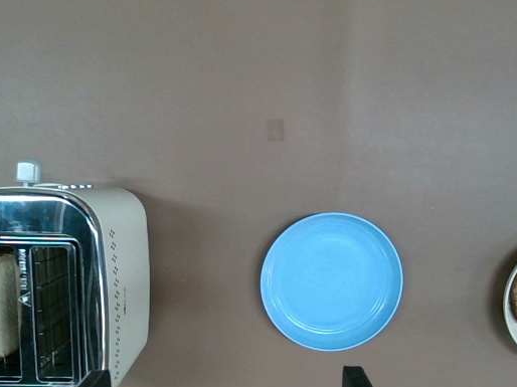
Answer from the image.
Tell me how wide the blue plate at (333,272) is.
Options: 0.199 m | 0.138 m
0.199 m
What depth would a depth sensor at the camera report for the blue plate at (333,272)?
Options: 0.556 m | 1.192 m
0.556 m
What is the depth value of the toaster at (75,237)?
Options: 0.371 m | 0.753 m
0.371 m
